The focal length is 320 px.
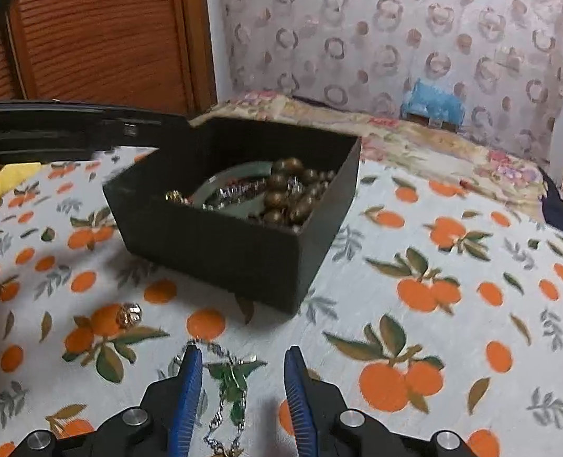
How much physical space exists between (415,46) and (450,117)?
0.465 m

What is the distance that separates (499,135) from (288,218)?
6.671 feet

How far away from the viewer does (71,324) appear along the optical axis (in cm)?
16.0

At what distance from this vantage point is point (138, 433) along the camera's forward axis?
0.207 feet

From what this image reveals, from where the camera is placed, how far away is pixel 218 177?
0.255m

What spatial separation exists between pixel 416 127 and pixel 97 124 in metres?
1.347

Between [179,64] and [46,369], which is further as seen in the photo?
[179,64]

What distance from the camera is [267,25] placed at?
185.8 centimetres

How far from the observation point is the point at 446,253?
0.692 feet

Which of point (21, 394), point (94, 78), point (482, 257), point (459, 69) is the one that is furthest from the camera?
point (459, 69)

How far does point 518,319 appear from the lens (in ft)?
0.535

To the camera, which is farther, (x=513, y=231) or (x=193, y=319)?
(x=513, y=231)

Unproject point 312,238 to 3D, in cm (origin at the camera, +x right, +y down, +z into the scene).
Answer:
(1.5, 0.5, 15.6)

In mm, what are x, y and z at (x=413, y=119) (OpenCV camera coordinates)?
(777, -654, 1706)

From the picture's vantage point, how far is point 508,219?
9.75 inches

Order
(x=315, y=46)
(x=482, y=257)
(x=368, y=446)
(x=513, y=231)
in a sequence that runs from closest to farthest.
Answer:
1. (x=368, y=446)
2. (x=482, y=257)
3. (x=513, y=231)
4. (x=315, y=46)

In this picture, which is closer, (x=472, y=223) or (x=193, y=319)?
(x=193, y=319)

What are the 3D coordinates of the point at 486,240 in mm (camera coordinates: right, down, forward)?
(166, 3, 223)

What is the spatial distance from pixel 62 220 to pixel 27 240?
0.040 meters

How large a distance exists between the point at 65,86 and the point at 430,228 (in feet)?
3.293

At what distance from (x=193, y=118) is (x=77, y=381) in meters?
1.236

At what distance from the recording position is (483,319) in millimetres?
165

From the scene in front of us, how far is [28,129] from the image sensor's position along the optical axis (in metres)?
0.076
